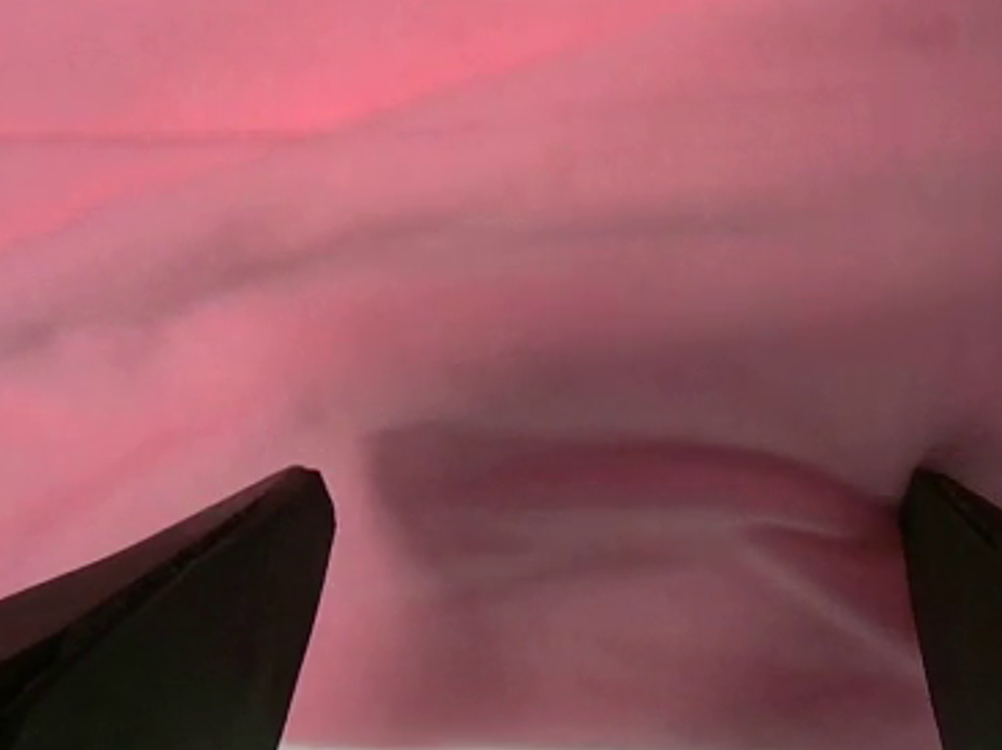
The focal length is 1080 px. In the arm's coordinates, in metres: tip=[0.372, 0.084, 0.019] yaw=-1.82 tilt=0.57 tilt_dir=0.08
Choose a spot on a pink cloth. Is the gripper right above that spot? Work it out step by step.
Pink cloth: at (609, 132)
Where the gripper would land: (623, 485)
Gap right in the image ≈ -0.002 m
Gap up in the image ≈ 0.049 m
Image right, in the arm's axes = (cos(yaw), sin(yaw)) = (cos(-1.82), sin(-1.82)) = (-0.247, -0.969)
Image up, in the arm's axes = (-sin(yaw), cos(yaw)) = (0.969, -0.247)
Move = gap right * image right + gap up * image up = -0.002 * (-0.247, -0.969) + 0.049 * (0.969, -0.247) = (0.048, -0.010) m
Goal = tip + move = (0.372, 0.084) + (0.048, -0.010) = (0.420, 0.074) m
Distance to move = sqrt(0.048^2 + (-0.010)^2) = 0.049 m
Lined up (within 0.02 m)? 0.049 >= 0.02, so no
